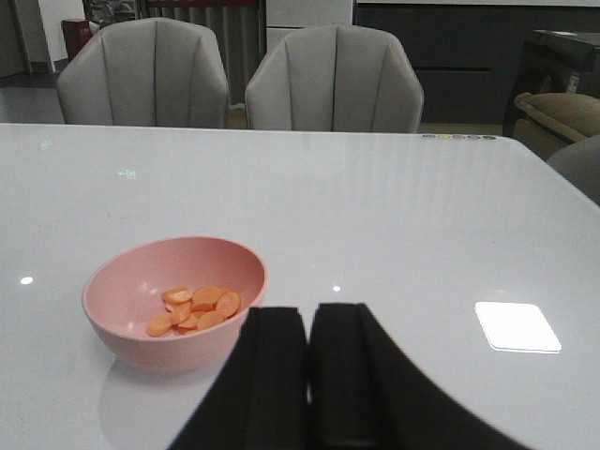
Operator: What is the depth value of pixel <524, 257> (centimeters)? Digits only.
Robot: 49.9
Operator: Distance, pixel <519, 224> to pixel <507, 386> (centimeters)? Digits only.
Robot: 27.9
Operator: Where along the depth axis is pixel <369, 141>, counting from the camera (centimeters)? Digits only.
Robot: 85.2
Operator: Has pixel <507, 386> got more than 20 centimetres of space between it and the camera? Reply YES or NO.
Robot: YES
